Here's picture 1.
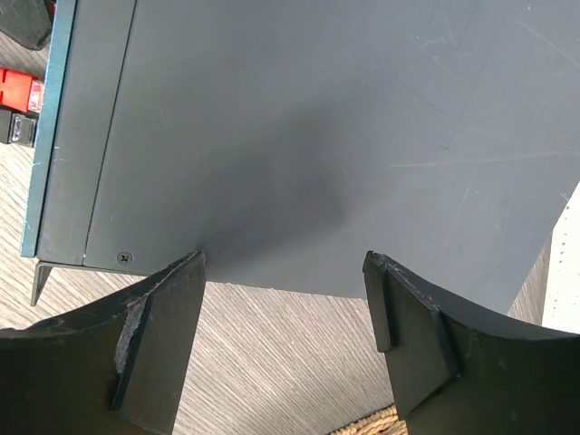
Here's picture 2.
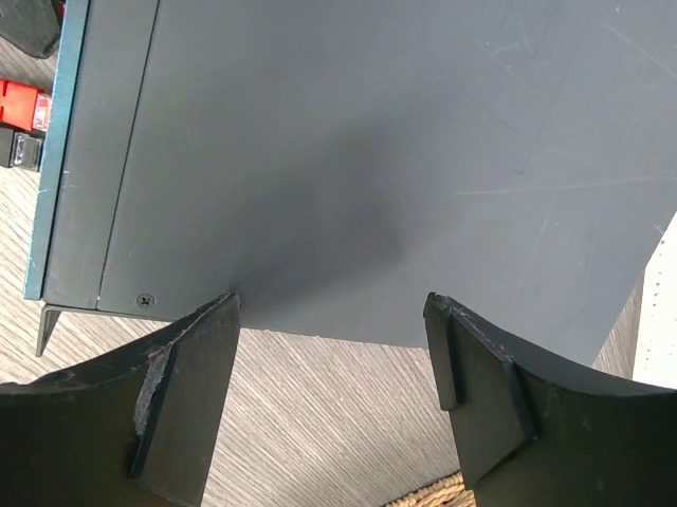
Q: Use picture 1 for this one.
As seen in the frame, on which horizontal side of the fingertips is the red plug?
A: left
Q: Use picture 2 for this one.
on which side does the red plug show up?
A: left
